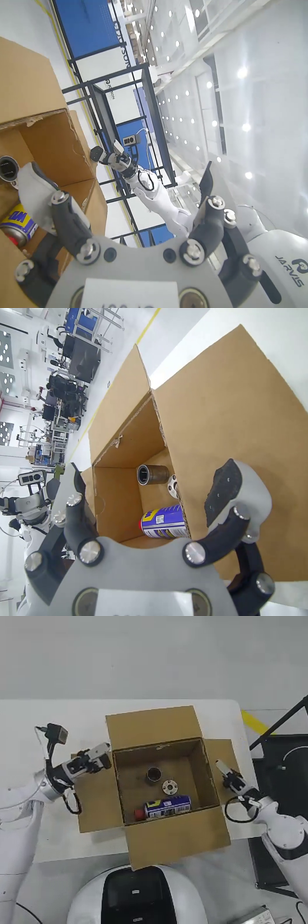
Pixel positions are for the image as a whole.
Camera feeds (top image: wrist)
front-most of the can at (x=18, y=222), pixel (x=8, y=200):
The can at (x=18, y=222).
more distant of the cylinder at (x=6, y=167) / pixel (x=81, y=7):
Pixel (x=81, y=7).
pixel (x=144, y=182) camera range:
0.510 m.
nearest pick (pixel (x=119, y=114), pixel (x=74, y=148)):
Pixel (x=74, y=148).
further back: pixel (x=83, y=85) or pixel (x=277, y=139):
Pixel (x=277, y=139).
